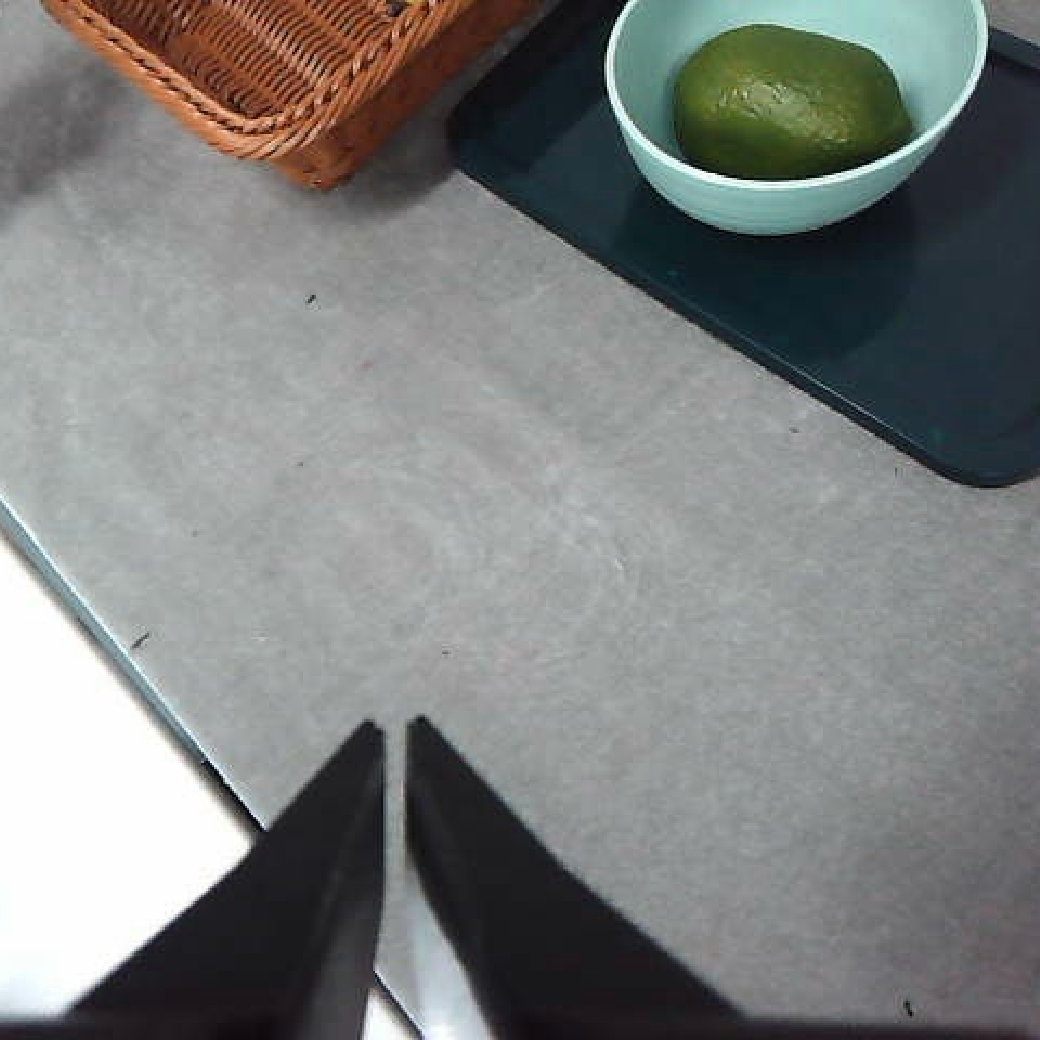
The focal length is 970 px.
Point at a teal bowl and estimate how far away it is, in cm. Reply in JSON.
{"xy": [763, 206], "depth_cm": 31.8}
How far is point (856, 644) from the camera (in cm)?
30.7
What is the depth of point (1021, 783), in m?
0.282
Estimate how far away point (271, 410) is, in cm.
39.3
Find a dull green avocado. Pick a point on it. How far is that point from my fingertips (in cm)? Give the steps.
Where the fingertips would meet: pixel (397, 751), depth: about 12.3 cm
Dull green avocado: pixel (789, 102), depth: about 32.4 cm
Forward = object depth - fingertip depth = 32.4 - 12.3 = 20.1 cm
Right of the fingertips: about 13.1 cm
Down from the fingertips: about -16.7 cm
Straight-line distance = sqrt(forward^2 + right^2 + down^2) = sqrt(20.1^2 + 13.1^2 + (-16.7)^2) = 29.2 cm
